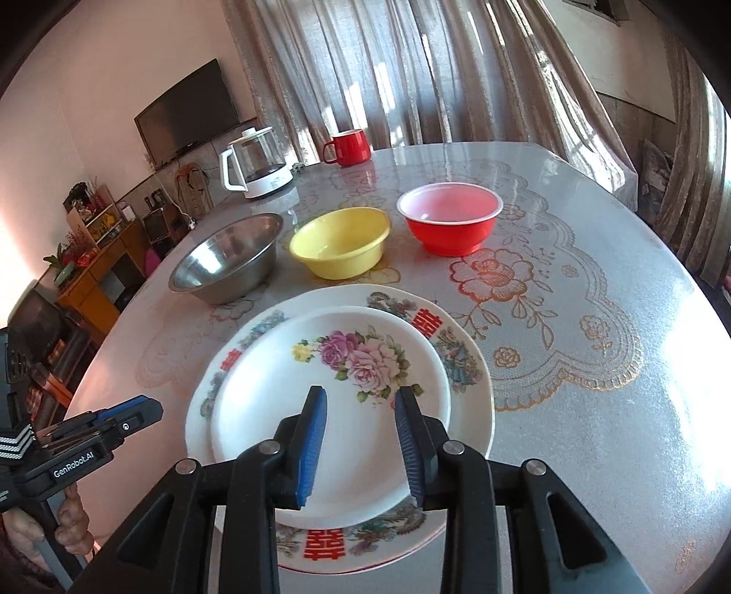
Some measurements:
1. Point to the steel bowl, then give the depth in centimetres.
x=229, y=256, 37 cm
2. distance camera the yellow bowl @ x=340, y=239
Answer in centimetres. A rough figure will do. Just the number.
34
3. Is the spot at x=428, y=223 less than 20 cm out from the lens?
no
4. Estimate the camera's range to the larger patterned plate @ x=461, y=360. Answer in centimetres. A rough figure will do. Just the number.
16
